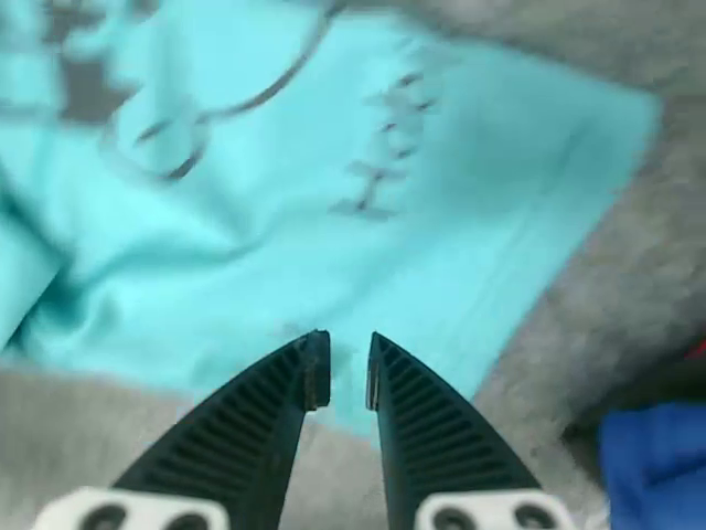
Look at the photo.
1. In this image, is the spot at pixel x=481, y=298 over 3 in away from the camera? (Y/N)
Y
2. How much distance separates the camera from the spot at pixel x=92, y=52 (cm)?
About 15.2 cm.
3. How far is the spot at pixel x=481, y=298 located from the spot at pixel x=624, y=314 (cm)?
About 5.5 cm, straight-line.
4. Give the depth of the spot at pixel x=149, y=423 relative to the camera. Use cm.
Approximately 22.2 cm.
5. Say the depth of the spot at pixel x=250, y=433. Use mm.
The camera is 93 mm from the spot at pixel x=250, y=433.
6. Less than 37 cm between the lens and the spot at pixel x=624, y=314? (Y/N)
Y
